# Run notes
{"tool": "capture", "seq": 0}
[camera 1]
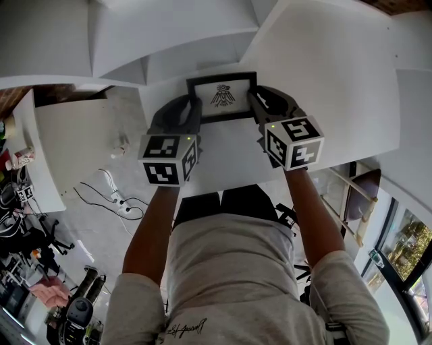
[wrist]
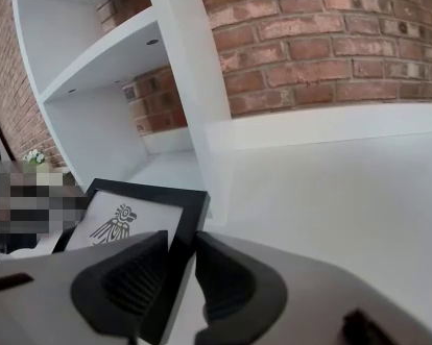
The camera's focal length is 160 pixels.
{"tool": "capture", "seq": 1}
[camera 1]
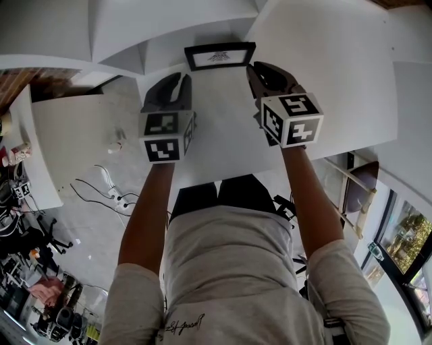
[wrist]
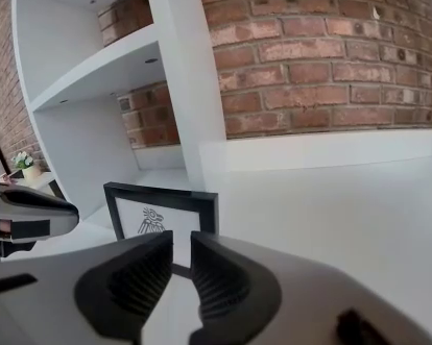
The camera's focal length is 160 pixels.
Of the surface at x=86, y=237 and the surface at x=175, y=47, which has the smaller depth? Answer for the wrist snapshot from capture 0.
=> The surface at x=175, y=47.
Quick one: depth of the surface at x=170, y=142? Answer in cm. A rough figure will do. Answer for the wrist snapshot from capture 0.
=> 42cm from the camera.
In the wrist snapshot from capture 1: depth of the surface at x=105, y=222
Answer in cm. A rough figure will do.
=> I'd say 25cm.
